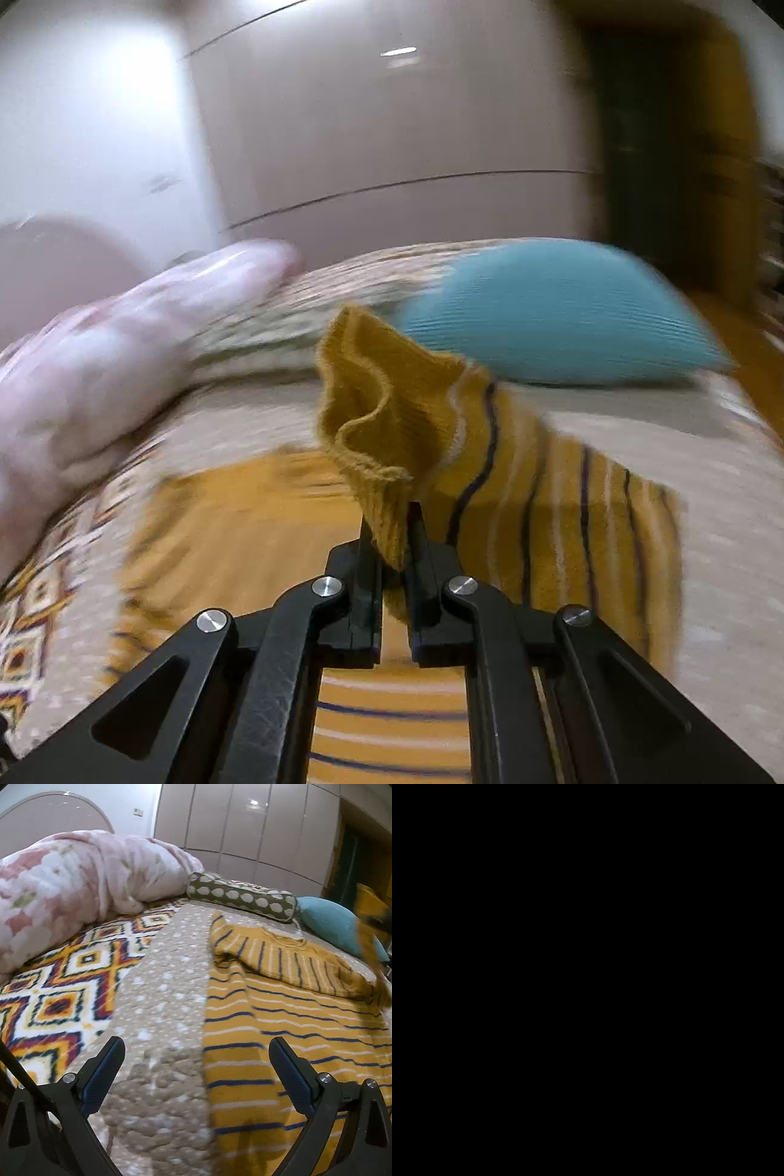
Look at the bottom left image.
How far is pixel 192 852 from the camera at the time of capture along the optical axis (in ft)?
6.060

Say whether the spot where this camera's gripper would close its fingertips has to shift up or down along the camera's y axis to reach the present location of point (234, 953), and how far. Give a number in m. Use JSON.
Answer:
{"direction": "up", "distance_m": 0.084}

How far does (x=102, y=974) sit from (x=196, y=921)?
0.299 metres

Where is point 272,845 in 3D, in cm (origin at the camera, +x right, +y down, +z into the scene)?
(85.1, -152.5, 155.1)

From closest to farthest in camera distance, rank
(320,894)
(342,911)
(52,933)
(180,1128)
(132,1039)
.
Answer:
(180,1128) → (132,1039) → (52,933) → (342,911) → (320,894)

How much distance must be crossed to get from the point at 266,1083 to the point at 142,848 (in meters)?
0.565

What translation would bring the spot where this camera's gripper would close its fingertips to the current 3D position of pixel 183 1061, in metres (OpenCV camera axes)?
(-0.014, 0.043, 0.045)

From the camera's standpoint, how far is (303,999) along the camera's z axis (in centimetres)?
27.2

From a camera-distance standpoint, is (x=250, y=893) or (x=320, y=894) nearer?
(x=250, y=893)

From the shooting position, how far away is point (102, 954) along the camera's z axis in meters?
0.315

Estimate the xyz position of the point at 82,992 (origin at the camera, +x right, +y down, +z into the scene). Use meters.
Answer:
(-0.167, 0.017, 0.238)

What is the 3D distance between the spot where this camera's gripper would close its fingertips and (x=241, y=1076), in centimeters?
6.0

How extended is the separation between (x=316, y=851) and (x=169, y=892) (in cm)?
205.4

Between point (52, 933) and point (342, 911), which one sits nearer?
point (52, 933)

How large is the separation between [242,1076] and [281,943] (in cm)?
39.0

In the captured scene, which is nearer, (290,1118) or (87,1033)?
(290,1118)

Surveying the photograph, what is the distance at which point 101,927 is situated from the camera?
0.408m

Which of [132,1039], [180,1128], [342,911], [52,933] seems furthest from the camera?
[342,911]

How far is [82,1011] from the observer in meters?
0.211

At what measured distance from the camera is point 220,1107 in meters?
0.121

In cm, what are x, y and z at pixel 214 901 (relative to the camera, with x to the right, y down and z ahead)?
(6.7, -28.7, 63.7)

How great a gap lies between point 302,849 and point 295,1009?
87.29 inches

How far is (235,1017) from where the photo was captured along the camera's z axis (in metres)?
0.204

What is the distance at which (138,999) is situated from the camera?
0.239 m

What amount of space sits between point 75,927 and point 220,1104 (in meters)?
0.438

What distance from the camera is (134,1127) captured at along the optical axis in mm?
111

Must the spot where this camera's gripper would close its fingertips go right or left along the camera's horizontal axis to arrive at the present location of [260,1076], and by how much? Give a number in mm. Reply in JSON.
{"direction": "right", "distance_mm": 56}
